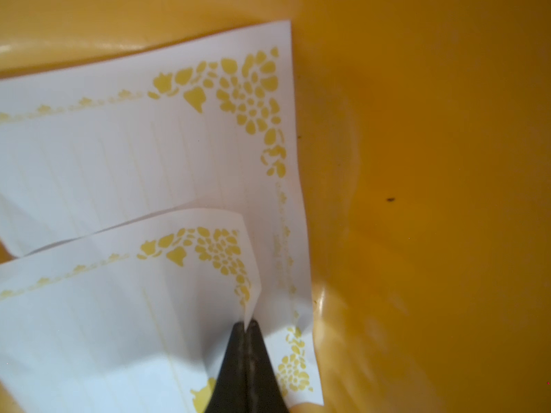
<question>Give me the depth of the surface at (142, 345).
A. 398 mm B. 84 mm C. 183 mm D. 38 mm</question>
<answer>B</answer>
<question>How much distance separates the camera from the surface at (287, 148)?
A. 76 mm B. 39 mm</question>
<answer>A</answer>
<question>What distance is the surface at (283, 19) from the camera at?
A. 61 mm B. 14 mm C. 30 mm</question>
<answer>A</answer>
